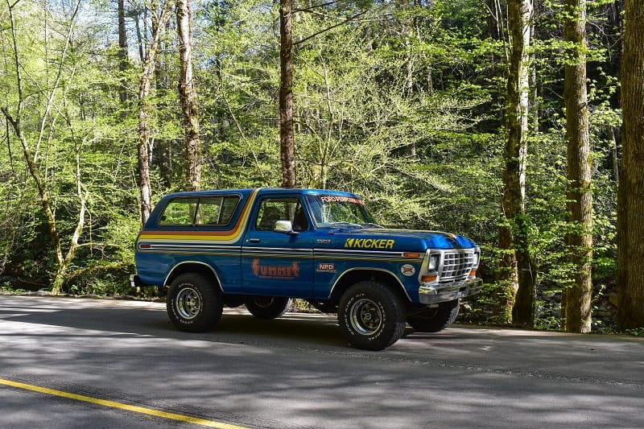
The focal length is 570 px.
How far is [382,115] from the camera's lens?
60.8ft

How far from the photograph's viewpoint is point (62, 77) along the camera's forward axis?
19516 millimetres

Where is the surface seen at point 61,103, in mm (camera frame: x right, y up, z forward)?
(-9095, 3880, 20016)

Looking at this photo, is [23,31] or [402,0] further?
[23,31]

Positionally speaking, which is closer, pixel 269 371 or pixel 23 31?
pixel 269 371

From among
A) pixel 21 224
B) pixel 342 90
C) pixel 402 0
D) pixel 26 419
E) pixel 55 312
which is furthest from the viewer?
pixel 21 224

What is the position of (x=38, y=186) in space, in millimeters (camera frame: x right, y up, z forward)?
(-9724, 966, 19641)

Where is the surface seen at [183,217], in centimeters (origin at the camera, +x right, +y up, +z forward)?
(-230, -5, 955)

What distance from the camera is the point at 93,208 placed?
22531mm

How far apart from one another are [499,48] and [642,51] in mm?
4626

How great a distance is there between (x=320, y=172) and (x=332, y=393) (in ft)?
42.8

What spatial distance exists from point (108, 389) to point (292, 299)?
710 centimetres

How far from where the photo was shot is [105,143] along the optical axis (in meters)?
23.1

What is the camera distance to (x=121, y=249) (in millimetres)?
19922

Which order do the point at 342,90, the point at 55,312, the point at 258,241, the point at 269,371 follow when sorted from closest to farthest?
the point at 269,371, the point at 258,241, the point at 55,312, the point at 342,90

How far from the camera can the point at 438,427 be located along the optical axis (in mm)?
4637

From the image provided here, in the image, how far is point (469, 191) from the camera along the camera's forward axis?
19594 mm

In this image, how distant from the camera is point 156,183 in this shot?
85.9 ft

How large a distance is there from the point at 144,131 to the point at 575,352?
50.9 ft

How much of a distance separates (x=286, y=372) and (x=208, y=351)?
1.64 meters

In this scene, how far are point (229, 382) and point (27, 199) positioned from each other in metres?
18.0

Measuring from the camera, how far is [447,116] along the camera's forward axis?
18.8 meters

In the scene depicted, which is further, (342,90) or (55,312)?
(342,90)
